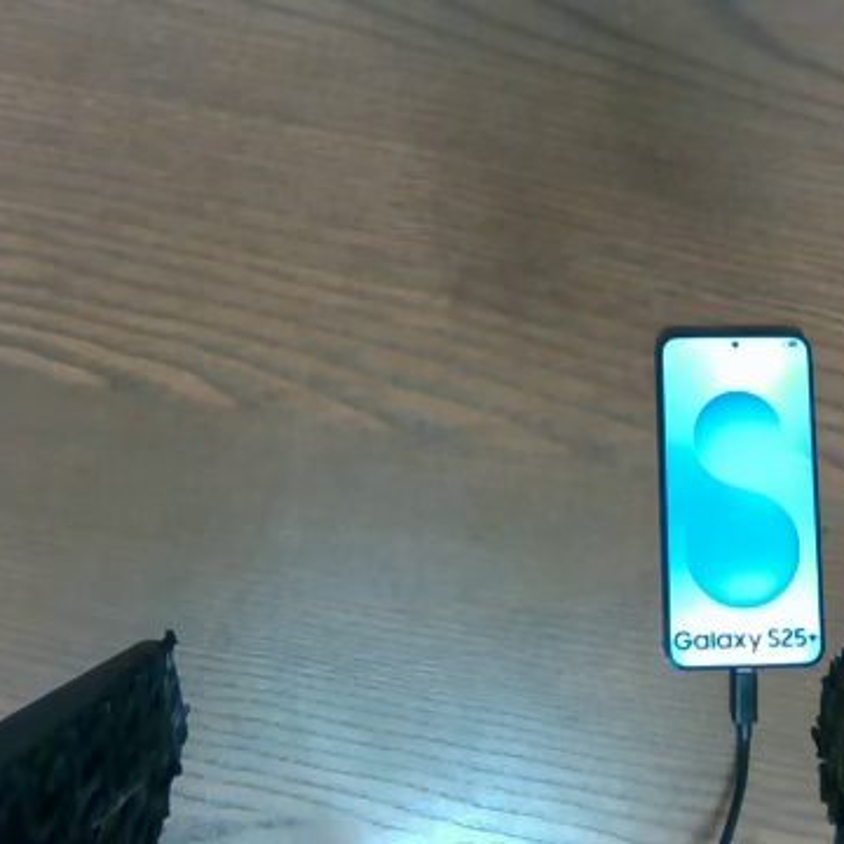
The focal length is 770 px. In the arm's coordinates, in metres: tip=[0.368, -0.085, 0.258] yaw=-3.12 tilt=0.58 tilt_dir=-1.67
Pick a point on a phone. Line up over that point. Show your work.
Phone: at (734, 383)
Spot straight below the gripper: (459, 562)
Error right in the picture ≈ 0.129 m
Error up in the picture ≈ 0.087 m
Picture right, in the arm's axes = (cos(yaw), sin(yaw)) = (cos(-3.12), sin(-3.12)) = (-1.000, -0.022)
Picture up, in the arm's axes = (-sin(yaw), cos(yaw)) = (0.022, -1.000)
Move = error right * picture right + error up * picture up = 0.129 * (-1.000, -0.022) + 0.087 * (0.022, -1.000) = (-0.127, -0.090) m
New position = tip + move = (0.368, -0.085) + (-0.127, -0.090) = (0.241, -0.175) m
Distance to move = sqrt((-0.127)^2 + (-0.090)^2) = 0.156 m
Lined up before moving (within 0.02 m)? 0.156 >= 0.02, so no
